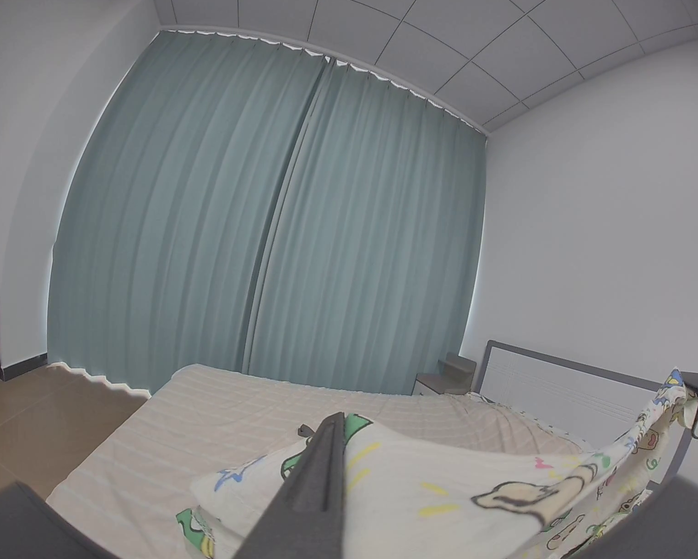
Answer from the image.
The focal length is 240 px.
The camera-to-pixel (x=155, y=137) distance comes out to 1.2 m.
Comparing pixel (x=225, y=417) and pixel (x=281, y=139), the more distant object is pixel (x=281, y=139).
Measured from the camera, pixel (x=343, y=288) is 1.6 m away.
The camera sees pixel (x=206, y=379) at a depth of 1.0 m.
